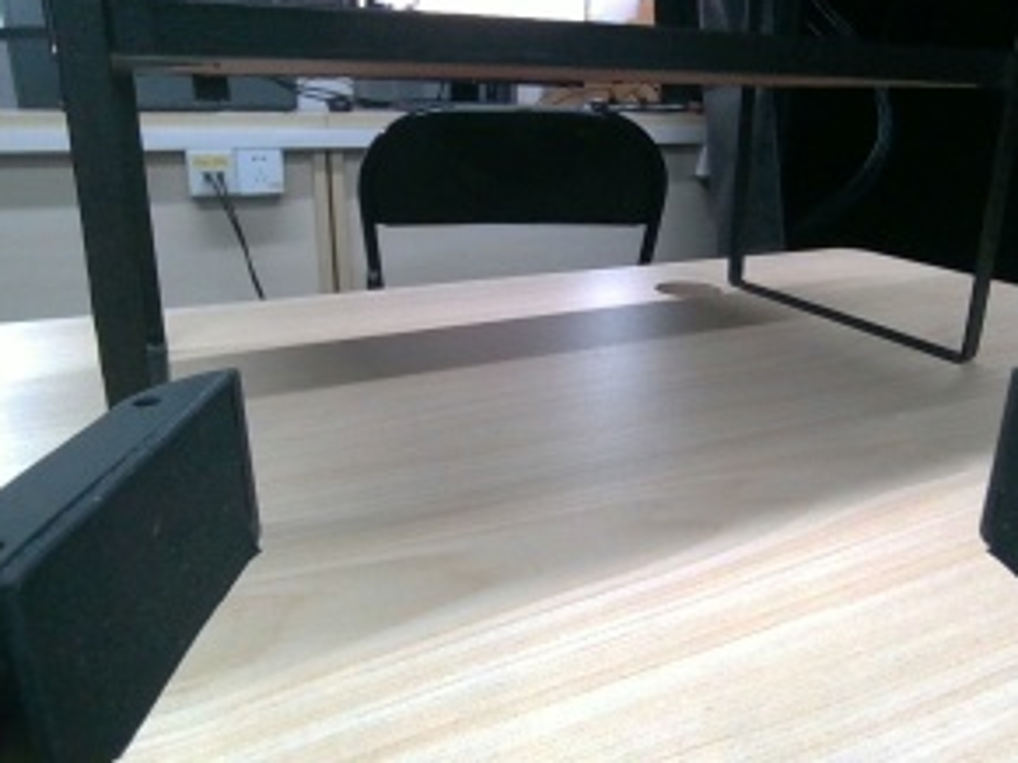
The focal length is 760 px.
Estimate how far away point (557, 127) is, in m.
1.010
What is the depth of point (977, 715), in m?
0.172
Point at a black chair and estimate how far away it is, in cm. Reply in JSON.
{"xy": [512, 187], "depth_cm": 104.1}
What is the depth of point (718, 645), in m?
0.195
